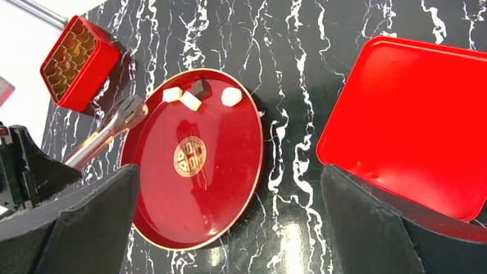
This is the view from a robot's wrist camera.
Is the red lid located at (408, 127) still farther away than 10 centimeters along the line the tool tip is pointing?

Yep

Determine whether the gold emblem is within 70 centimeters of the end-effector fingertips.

Yep

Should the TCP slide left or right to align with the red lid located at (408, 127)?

Right

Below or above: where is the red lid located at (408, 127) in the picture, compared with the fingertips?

Above

